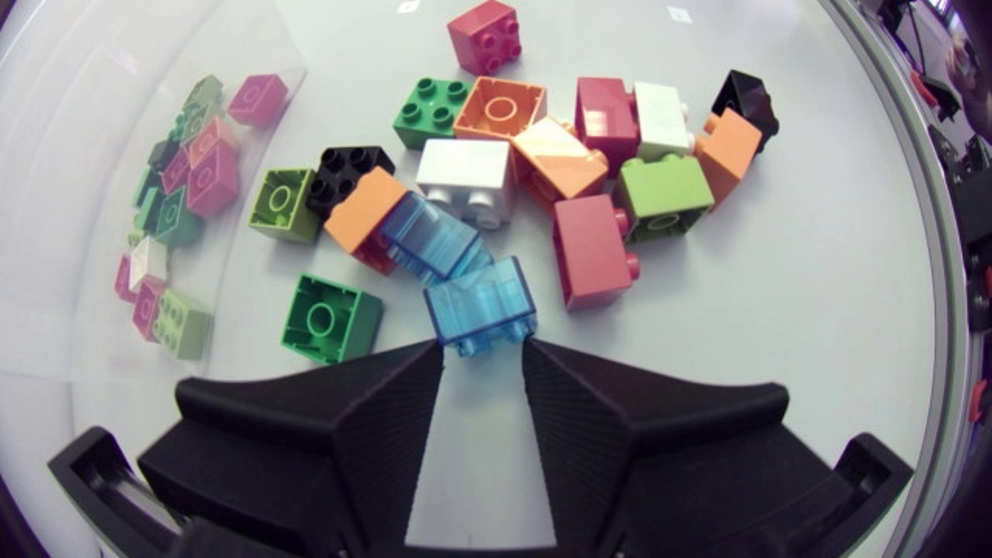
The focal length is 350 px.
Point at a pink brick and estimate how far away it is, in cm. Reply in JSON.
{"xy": [214, 132], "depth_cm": 14.1}
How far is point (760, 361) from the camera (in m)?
0.11
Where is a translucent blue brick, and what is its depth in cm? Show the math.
Pixel: (481, 304)
Edge pixels: (434, 328), (529, 294)
Size in the image = √((529 − 434)² + (328 − 294)²) = 101 px
Real size ≈ 3.0 cm
Distance = focal length × real size ÷ size in the image = 350 × 3.0 ÷ 101 = 10.4 cm
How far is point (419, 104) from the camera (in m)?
0.15
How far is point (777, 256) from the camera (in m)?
0.12
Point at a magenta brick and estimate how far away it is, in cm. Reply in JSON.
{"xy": [259, 98], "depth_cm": 17.0}
